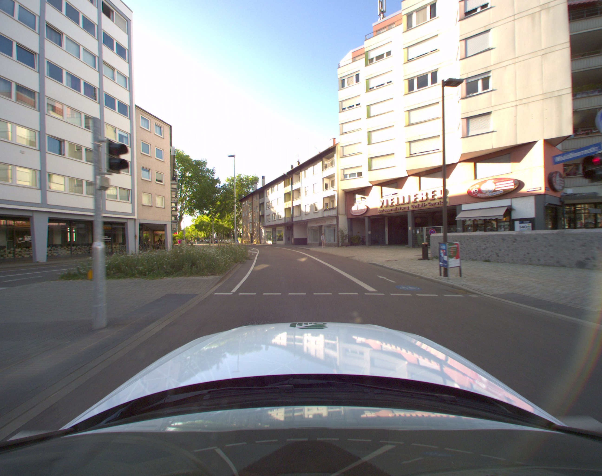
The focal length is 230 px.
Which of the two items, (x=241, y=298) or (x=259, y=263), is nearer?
(x=241, y=298)

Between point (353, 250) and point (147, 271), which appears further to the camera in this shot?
point (353, 250)

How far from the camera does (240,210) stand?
76.4m

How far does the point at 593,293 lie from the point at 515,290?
1.56 meters

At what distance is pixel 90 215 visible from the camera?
19829 millimetres

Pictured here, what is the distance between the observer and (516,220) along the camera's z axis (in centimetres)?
1522

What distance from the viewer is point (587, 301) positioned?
5.38 meters

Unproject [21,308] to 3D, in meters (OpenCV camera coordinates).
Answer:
(-7.45, 1.86, 5.91)

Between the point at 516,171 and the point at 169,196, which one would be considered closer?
the point at 516,171

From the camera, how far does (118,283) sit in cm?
827

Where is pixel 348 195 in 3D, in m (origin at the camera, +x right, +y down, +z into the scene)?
(5.59, -5.32, 29.22)

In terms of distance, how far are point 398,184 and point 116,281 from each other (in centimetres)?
2296

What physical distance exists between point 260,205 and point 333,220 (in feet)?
94.4

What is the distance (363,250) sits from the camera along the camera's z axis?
72.0 ft

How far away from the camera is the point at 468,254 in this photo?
37.3 ft

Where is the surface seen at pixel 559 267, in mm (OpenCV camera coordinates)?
(9886, 1198, 8753)

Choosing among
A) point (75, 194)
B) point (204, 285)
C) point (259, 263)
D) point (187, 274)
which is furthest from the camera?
point (75, 194)

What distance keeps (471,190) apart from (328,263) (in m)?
12.8

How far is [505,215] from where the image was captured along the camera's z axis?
18383 mm

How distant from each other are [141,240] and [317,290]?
28.6 meters

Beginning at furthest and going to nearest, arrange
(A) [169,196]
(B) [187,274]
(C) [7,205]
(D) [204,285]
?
(A) [169,196]
(C) [7,205]
(B) [187,274]
(D) [204,285]

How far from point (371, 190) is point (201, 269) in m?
21.4

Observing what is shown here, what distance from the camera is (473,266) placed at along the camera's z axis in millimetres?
10174
